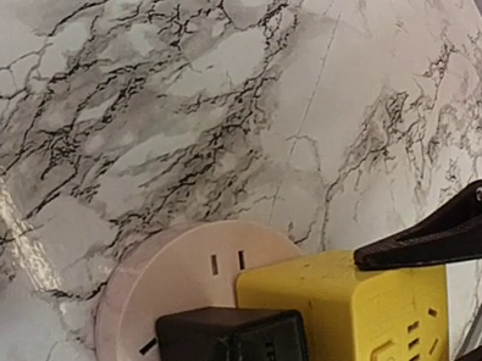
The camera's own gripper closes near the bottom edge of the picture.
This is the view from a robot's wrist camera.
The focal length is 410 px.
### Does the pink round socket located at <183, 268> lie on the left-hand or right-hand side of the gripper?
Left.

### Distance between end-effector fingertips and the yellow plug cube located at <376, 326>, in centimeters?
Roughly 5cm.

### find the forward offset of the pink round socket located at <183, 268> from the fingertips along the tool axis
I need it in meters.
Roughly 0.05m.

